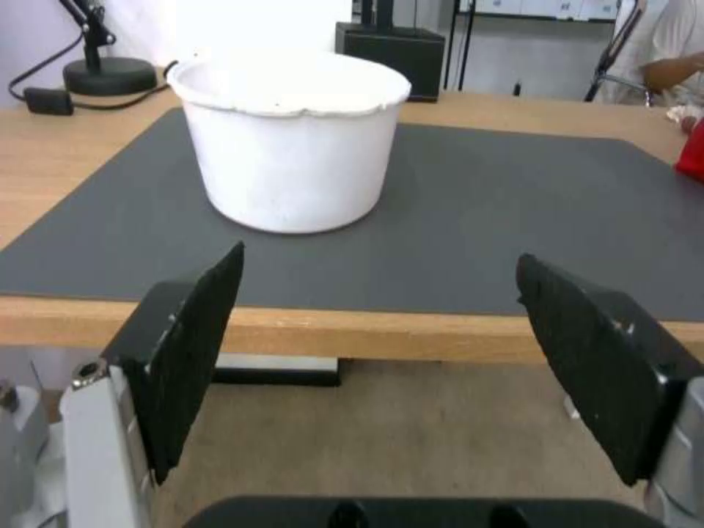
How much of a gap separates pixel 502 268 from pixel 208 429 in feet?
3.383

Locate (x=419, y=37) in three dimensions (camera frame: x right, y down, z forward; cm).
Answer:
(13.2, -32.9, 68.2)

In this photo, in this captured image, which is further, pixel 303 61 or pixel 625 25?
pixel 625 25

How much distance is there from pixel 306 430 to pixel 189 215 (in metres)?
0.862

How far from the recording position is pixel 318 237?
12.82 inches

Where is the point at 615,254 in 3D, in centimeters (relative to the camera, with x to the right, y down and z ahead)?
(25.6, -0.9, 34.3)

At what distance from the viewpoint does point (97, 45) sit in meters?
0.611

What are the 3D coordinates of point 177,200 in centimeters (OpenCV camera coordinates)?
(-17.1, -4.9, 35.3)

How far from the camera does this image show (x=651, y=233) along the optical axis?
0.378 meters

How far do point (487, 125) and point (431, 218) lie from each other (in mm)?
346

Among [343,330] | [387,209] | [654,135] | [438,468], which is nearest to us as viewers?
[343,330]

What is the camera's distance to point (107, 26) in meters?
0.765

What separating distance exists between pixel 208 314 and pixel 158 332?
0.78 inches

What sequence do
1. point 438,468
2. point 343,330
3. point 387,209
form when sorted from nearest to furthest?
point 343,330 < point 387,209 < point 438,468

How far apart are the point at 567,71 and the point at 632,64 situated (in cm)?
125.2

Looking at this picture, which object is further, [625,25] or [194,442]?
[625,25]

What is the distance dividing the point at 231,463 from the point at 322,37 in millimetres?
877

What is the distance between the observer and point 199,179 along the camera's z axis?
39.0 cm

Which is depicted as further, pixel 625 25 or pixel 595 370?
pixel 625 25

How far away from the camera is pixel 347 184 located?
311 mm

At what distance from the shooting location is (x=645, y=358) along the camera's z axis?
0.242 ft

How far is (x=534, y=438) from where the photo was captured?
1117 mm

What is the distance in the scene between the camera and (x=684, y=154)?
1.702ft
